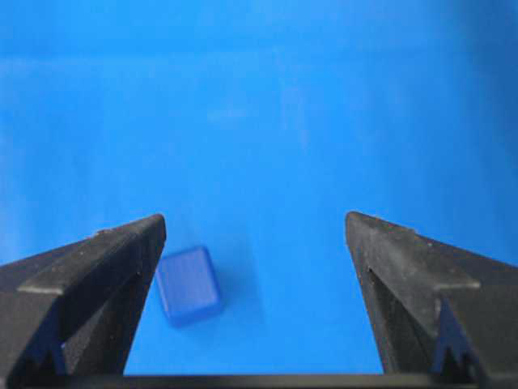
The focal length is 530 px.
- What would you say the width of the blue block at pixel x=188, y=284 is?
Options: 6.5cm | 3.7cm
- 3.7cm
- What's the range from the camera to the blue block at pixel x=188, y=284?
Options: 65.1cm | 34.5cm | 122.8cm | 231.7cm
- 34.5cm
